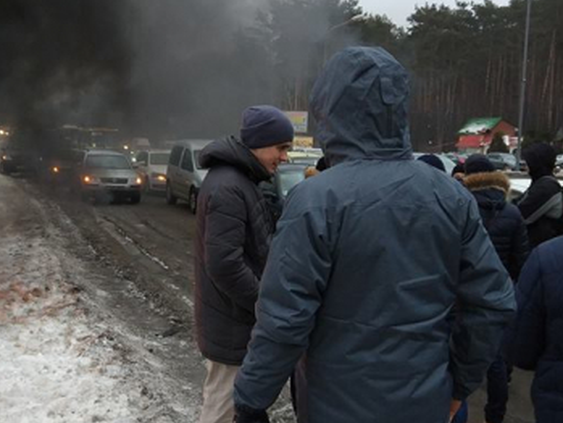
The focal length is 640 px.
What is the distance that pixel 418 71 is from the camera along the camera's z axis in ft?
217

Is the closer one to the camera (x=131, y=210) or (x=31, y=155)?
(x=131, y=210)

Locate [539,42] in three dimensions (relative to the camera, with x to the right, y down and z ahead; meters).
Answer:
(21.11, -14.05, 56.97)

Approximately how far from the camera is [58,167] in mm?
23117

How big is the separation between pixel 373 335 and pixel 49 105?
15.6 meters

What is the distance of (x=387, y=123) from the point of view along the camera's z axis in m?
2.06

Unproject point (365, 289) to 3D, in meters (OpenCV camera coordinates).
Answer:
(0.24, 0.23, 1.93)

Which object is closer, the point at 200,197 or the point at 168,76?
the point at 200,197

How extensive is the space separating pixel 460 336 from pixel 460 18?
65.8 meters

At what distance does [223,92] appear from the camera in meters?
26.3

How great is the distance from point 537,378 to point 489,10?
6498 centimetres

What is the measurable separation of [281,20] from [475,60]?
39.4m

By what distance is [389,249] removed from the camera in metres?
1.92

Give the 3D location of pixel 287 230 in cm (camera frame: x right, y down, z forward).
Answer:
(2, 5, 193)

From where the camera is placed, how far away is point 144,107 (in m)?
22.5

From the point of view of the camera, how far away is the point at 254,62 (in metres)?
27.5

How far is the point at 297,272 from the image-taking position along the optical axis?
6.21 feet

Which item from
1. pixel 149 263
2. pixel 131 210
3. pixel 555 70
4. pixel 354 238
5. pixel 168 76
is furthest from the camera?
pixel 555 70

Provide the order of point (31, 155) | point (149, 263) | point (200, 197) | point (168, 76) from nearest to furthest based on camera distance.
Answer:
point (200, 197)
point (149, 263)
point (168, 76)
point (31, 155)

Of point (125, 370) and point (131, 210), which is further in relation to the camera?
point (131, 210)

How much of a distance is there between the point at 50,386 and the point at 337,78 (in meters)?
3.47

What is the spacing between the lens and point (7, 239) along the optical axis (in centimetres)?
1115

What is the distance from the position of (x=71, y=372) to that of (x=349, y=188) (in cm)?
364
